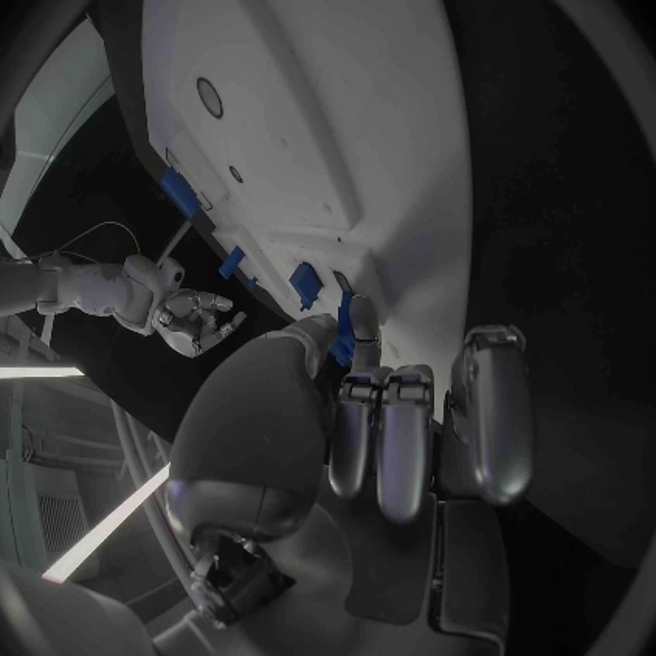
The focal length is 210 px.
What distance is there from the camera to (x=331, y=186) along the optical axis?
0.243 feet

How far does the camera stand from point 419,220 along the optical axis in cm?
6.8

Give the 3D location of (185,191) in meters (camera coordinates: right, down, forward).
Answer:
(-0.175, -0.140, 0.207)

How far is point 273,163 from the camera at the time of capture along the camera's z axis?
0.09 meters

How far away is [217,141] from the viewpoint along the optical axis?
0.10 m

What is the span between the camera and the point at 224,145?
9.7cm

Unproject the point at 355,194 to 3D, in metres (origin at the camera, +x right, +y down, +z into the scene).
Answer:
(0.011, -0.043, 0.079)

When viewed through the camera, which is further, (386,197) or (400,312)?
(400,312)

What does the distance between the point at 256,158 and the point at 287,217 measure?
3.4 cm

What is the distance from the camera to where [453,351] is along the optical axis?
0.11 metres

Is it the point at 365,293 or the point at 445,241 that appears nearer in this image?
the point at 445,241

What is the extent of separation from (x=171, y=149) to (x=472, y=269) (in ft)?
0.73

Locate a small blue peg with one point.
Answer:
[346, 334]

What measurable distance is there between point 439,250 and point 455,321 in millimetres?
34

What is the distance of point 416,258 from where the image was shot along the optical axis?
0.268 ft

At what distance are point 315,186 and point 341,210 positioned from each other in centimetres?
1.4

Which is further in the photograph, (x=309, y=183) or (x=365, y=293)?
(x=365, y=293)

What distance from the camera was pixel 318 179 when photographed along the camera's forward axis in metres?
0.07
